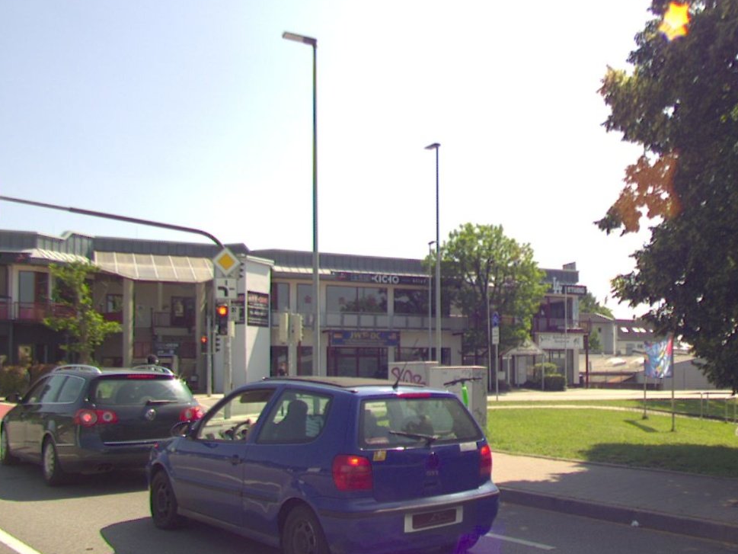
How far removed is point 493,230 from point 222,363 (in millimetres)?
19651

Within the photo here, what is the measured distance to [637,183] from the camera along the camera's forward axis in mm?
10258

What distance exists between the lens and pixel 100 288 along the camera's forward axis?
52558 millimetres

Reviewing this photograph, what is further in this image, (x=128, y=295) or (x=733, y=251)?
(x=128, y=295)

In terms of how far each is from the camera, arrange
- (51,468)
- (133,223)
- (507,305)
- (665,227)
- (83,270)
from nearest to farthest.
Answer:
(51,468)
(665,227)
(133,223)
(83,270)
(507,305)

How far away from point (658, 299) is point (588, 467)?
2.68 meters

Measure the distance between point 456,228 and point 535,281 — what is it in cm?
661

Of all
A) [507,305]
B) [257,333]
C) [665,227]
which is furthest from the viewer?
[507,305]

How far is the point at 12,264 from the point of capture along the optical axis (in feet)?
144

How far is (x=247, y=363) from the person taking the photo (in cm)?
4515

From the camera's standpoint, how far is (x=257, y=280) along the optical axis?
153ft

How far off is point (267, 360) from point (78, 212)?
26775 mm

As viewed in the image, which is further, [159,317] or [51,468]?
[159,317]

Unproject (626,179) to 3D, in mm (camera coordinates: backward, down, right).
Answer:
(-10271, -1318, 3559)

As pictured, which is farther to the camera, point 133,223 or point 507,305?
point 507,305

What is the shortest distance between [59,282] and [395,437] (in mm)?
39549

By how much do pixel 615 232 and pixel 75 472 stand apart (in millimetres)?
7937

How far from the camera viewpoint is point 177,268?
51032 millimetres

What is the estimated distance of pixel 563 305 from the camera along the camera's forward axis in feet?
167

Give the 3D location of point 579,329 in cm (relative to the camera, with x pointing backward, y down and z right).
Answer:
(-5608, 380, 1604)

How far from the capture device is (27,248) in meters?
45.5

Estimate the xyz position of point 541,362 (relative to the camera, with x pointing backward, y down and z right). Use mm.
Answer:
(-50335, 5594, 11718)

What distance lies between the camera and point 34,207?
20.8 metres
